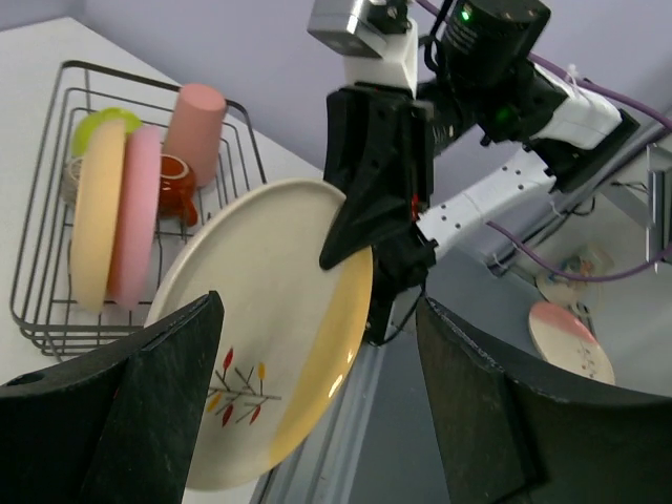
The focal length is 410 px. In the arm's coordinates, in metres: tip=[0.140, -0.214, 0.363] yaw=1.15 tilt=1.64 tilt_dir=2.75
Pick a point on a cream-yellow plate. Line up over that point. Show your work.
Cream-yellow plate: at (97, 207)
Where the gripper would land: (211, 447)
Gap right in the image ≈ -0.132 m
Gap up in the image ≈ 0.169 m
Image right, in the arm's axes = (cos(yaw), sin(yaw)) = (cos(1.15), sin(1.15)) = (0.408, 0.913)
Image up, in the arm's axes = (-sin(yaw), cos(yaw)) = (-0.913, 0.408)
Move = gap right · image right + gap up · image up = -0.132 · (0.408, 0.913) + 0.169 · (-0.913, 0.408) = (-0.208, -0.052) m
New position = tip + move = (0.140, -0.214) + (-0.208, -0.052) = (-0.068, -0.266) m
Length of the move = √((-0.208)² + (-0.052)²) = 0.214 m
Already lined up (within 0.02 m)? 0.214 ≥ 0.02, so no
